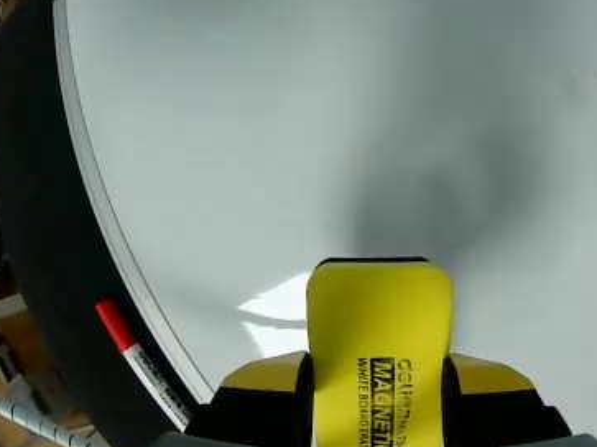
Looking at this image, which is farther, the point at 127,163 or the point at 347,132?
the point at 127,163

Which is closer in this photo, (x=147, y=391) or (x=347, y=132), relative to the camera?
(x=347, y=132)

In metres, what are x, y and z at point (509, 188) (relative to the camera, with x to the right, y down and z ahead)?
(0.110, -0.018, 0.158)

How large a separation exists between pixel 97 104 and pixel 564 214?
0.307 metres

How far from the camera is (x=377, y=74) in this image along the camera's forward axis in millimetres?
167

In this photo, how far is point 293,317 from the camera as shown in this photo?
0.187 m

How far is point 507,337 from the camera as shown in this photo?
0.540ft

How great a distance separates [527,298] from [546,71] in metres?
0.134

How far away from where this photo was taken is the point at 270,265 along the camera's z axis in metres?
0.187

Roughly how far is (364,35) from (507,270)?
15.2 cm

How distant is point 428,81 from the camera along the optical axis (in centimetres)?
16.2

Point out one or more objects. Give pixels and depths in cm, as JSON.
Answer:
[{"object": "yellow eraser", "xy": [379, 373], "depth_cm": 9.9}]

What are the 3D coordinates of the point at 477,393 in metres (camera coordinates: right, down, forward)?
(0.043, 0.044, 0.071)

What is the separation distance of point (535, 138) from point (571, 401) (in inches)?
7.14

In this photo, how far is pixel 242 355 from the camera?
196 millimetres

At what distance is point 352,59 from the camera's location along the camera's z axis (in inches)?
6.65

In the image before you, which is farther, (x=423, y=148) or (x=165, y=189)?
(x=165, y=189)

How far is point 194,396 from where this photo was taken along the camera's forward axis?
0.208 m
